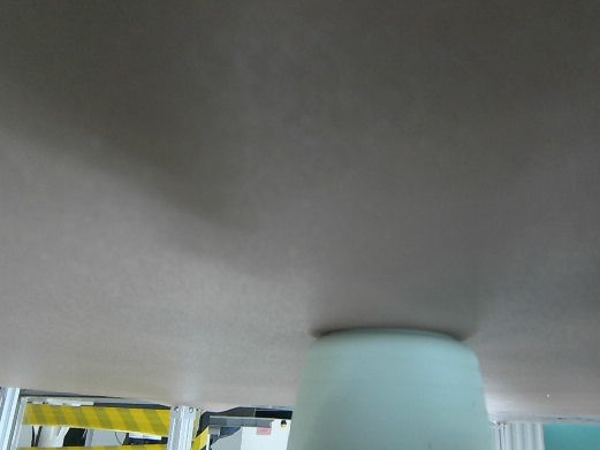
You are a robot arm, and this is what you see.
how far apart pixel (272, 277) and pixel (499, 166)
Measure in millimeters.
Estimated: 63mm.
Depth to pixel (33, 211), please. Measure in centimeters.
8.6cm or so.
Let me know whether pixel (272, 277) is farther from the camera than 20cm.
no
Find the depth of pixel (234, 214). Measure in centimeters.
Its depth is about 8.2cm.
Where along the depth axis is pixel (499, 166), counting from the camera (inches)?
2.4in from the camera.
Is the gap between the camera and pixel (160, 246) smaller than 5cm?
no
